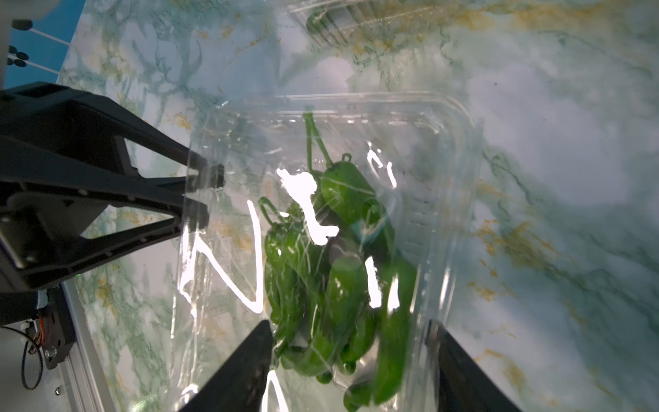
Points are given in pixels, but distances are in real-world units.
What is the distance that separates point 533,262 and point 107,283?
0.412 metres

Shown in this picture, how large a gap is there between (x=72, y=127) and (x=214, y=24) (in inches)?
5.70

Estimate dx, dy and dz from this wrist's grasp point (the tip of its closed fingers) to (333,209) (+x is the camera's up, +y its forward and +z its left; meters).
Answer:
(0.047, 0.021, 0.005)

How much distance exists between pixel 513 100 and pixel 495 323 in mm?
109

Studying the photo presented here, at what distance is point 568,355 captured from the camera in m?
0.108

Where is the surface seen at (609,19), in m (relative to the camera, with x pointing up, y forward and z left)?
(0.080, 0.108, -0.126)

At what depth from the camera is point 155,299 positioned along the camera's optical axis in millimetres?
233

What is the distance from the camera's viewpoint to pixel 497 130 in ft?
0.404

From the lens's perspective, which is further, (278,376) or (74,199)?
(278,376)

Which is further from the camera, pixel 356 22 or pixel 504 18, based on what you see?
pixel 356 22

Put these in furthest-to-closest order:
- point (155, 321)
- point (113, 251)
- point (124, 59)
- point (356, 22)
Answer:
point (124, 59), point (155, 321), point (356, 22), point (113, 251)

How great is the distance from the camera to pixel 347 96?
0.518 ft

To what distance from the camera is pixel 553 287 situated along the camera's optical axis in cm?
11.1

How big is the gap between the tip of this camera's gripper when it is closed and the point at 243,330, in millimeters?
132

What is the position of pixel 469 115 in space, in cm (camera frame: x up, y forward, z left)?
(4.5, 12.9, -7.1)

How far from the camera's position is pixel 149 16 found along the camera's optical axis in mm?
257

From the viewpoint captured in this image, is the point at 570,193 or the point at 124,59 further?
the point at 124,59

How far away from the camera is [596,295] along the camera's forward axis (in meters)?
0.105

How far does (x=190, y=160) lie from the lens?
15.4cm

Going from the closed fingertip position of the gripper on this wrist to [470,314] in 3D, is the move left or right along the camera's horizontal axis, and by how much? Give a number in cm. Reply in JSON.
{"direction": "right", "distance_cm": 6.8}

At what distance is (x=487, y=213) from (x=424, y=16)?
0.380ft

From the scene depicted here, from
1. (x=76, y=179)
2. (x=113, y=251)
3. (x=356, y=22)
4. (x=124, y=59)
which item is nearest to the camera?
(x=76, y=179)

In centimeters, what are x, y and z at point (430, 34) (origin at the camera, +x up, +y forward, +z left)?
(9.4, 13.9, -5.3)

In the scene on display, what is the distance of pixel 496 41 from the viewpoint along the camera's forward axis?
125 mm

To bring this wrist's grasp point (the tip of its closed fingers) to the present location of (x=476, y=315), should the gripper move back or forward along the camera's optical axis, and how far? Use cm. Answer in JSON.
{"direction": "forward", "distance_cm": 2.8}

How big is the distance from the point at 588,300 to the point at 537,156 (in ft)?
0.219

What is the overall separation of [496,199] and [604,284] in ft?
0.181
